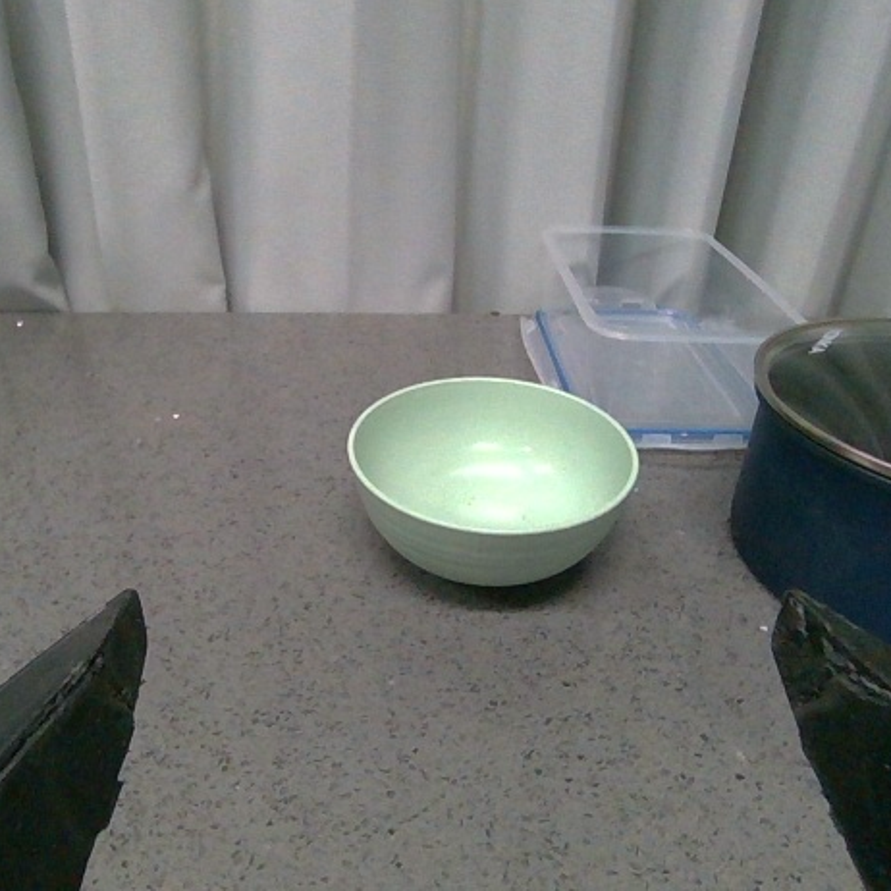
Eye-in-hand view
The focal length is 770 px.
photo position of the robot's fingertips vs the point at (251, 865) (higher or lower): higher
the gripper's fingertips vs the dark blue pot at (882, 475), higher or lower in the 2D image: lower
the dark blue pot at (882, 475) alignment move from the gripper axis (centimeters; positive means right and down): +18.4, +8.9
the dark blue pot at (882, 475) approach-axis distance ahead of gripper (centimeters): 17.1
